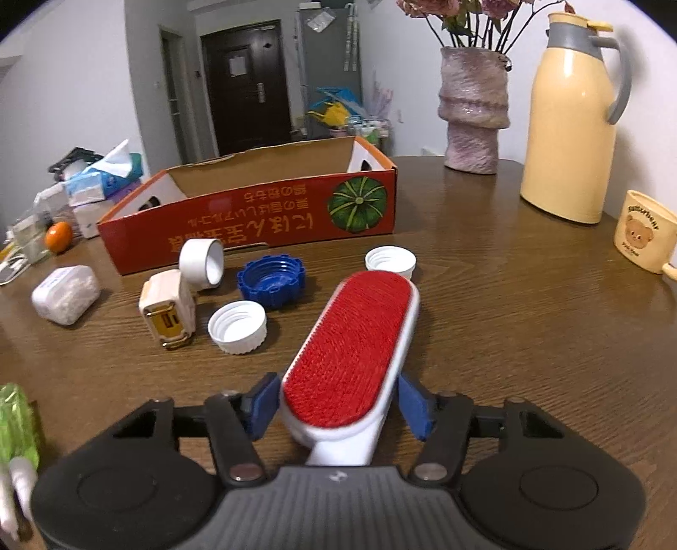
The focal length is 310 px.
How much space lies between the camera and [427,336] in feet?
0.68

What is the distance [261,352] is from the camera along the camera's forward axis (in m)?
0.21

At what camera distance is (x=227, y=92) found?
356.2cm

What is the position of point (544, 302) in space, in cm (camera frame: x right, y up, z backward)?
(17.0, 0.2, -22.3)

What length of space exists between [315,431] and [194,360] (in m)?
0.13

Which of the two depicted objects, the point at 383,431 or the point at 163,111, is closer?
the point at 383,431

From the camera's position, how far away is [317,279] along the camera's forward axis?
0.27 metres

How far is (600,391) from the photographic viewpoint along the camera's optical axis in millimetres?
150

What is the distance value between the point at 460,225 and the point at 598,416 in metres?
0.26

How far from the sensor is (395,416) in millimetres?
161

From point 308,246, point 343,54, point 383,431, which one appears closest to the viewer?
point 383,431

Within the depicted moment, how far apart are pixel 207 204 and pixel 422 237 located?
0.719 ft

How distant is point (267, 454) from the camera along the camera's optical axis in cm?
14.8

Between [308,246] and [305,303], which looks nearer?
[305,303]

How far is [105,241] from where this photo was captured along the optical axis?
0.901ft

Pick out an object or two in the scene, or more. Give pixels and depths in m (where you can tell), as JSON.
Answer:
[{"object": "white ring", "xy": [202, 262]}, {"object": "open red cardboard box", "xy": [253, 228], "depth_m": 0.298}, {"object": "mug", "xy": [645, 236]}, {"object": "red lint brush", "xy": [350, 351], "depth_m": 0.147}, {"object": "vase", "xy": [472, 110], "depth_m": 0.424}, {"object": "blue cap", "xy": [271, 279]}]

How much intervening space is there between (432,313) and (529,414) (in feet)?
0.49

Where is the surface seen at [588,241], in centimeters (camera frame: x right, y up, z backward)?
(31.6, 8.1, -30.2)
